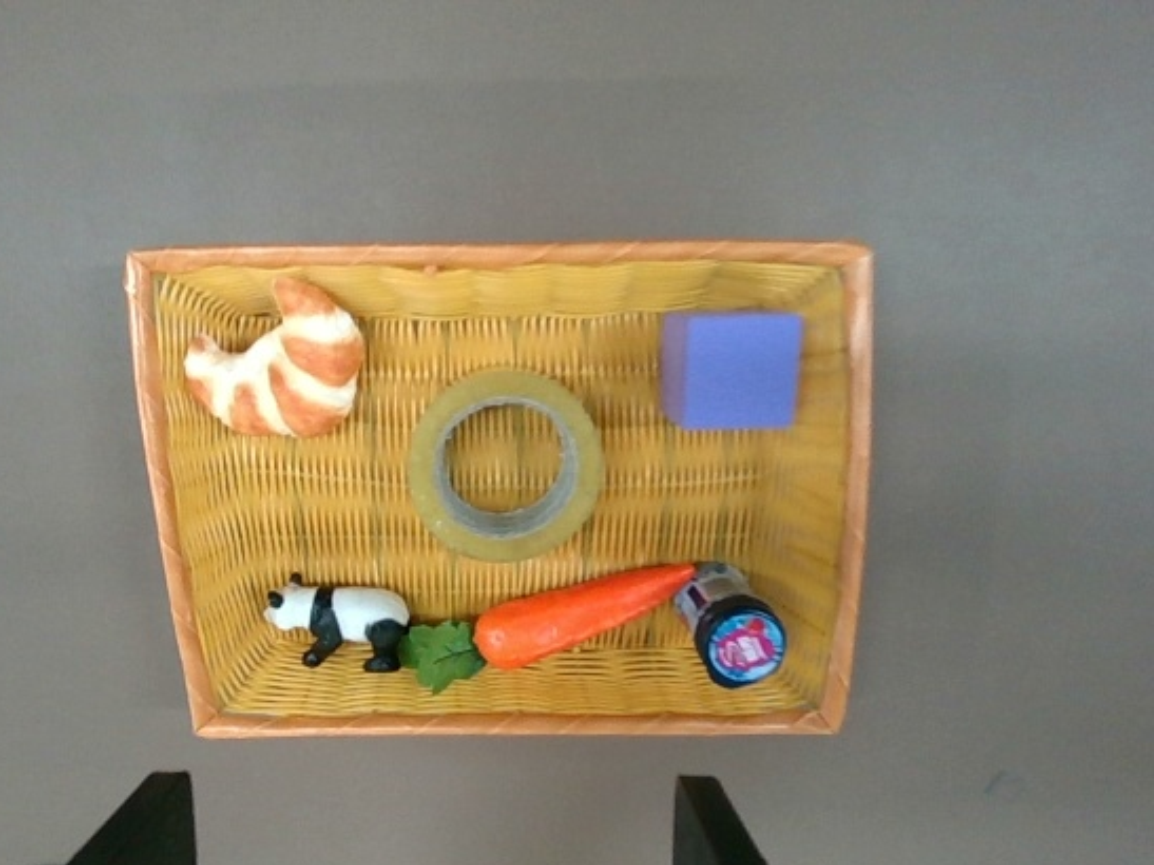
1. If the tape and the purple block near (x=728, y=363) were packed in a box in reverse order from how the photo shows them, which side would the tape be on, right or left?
right
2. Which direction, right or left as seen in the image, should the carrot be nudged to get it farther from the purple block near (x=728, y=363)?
left
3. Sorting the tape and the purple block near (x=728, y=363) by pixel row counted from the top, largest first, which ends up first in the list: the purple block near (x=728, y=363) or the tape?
the tape
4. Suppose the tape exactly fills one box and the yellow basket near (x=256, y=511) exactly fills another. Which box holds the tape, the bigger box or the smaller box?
the smaller box
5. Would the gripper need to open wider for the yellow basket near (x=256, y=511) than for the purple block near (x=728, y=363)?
yes
